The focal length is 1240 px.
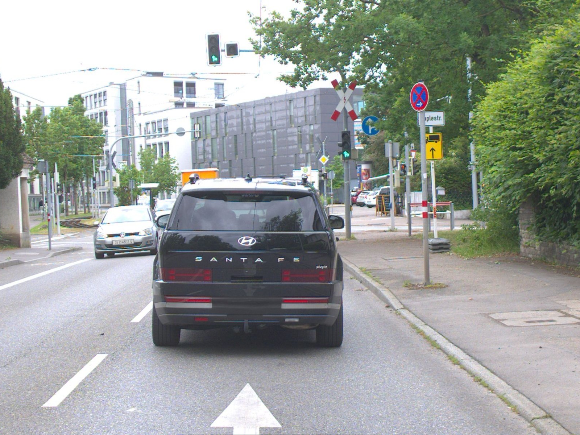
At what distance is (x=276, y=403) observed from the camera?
30.3ft

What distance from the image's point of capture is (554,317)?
14.7m

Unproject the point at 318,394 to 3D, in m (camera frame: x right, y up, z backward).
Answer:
(0.22, -1.38, -9.72)

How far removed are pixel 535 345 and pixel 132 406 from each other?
471cm

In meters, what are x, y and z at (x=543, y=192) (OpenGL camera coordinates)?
(4.19, 0.41, -20.60)

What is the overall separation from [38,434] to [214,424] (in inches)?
46.2

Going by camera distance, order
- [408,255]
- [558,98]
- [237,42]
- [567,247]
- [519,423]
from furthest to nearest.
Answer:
[237,42], [408,255], [567,247], [558,98], [519,423]

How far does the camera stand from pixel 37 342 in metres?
13.1

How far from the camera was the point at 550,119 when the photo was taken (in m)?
18.5

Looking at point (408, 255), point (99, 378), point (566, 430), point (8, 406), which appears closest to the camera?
point (566, 430)

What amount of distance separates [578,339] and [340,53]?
23.2m

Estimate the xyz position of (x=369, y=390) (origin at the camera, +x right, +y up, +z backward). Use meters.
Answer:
(0.64, -1.38, -9.96)

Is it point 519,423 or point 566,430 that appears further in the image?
point 519,423

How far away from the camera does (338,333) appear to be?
11.6 metres

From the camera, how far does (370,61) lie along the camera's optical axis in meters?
37.0

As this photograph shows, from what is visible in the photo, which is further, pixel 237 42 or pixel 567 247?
pixel 237 42

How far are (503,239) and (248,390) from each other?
1619cm

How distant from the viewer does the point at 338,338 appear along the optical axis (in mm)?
11610

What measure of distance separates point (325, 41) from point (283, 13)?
3.42 meters

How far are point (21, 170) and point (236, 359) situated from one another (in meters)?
32.0

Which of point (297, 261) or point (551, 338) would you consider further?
point (551, 338)

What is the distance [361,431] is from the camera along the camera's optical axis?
811cm

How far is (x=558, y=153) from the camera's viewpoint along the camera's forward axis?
18372 millimetres
